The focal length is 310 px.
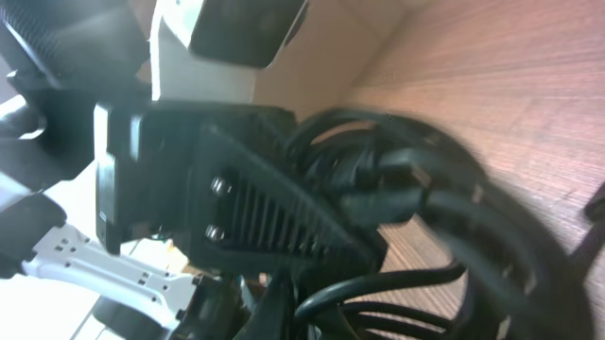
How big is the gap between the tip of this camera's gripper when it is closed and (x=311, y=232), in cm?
1.6

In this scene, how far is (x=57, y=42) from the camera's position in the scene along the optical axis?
0.485ft

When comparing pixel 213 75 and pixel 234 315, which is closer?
pixel 213 75

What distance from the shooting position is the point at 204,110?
114 mm

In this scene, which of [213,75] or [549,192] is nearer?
[213,75]

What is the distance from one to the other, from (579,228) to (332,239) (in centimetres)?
25.4

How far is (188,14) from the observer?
0.350 ft

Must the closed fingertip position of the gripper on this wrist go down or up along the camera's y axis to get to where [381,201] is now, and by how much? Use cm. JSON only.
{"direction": "up", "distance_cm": 2.4}

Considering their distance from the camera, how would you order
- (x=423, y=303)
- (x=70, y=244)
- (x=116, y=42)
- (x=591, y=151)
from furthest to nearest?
(x=70, y=244) > (x=423, y=303) > (x=591, y=151) > (x=116, y=42)

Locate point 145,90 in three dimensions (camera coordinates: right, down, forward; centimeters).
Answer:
(-9.0, -4.6, 17.8)

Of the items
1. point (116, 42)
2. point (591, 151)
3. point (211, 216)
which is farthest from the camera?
point (591, 151)

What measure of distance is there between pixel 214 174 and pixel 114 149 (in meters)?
0.034

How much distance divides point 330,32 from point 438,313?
0.789 m

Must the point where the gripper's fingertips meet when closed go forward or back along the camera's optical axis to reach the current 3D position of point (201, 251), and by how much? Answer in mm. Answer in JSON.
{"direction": "forward", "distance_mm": 28}

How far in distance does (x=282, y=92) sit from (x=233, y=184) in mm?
814

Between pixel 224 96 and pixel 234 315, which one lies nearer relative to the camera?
pixel 224 96

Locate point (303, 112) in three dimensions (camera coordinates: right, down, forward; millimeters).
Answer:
(13, -168, 914)

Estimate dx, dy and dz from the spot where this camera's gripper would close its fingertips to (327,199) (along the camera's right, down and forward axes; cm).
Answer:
(1.0, -2.5, 0.8)

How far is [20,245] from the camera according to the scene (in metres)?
0.342

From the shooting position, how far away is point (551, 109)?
12.56 inches

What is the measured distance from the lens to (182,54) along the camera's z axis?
12.0 centimetres

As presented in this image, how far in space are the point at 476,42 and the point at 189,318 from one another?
1.969ft

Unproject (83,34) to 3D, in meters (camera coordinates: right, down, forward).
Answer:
(-0.108, -0.068, 0.152)

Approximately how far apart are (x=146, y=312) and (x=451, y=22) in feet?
2.399

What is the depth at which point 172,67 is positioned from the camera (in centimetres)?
12.1

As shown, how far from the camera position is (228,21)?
110 millimetres

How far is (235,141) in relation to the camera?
4.18 inches
